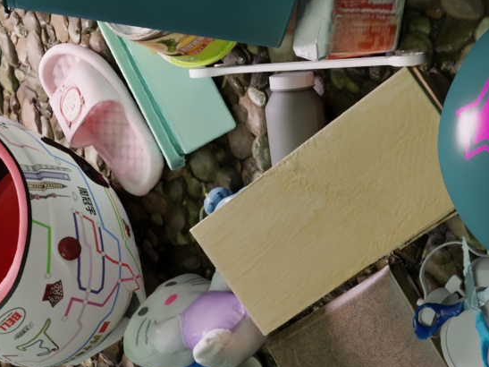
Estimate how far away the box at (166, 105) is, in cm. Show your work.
Edges: (101, 22), (176, 169)
True span ~ 18.6 cm
Span in the image = sqrt((176 - 101)**2 + (169 - 22)**2) = 165 px
Focal length ~ 820 px
Distance from the camera = focal length * true span / span in the image = 820 * 18.6 / 165 = 92.4 cm
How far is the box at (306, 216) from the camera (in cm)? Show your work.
Edges: (209, 260), (445, 85)
True span ~ 26.4 cm
Span in the image = sqrt((445 - 209)**2 + (260 - 85)**2) = 294 px
Distance from the camera = focal length * true span / span in the image = 820 * 26.4 / 294 = 73.6 cm
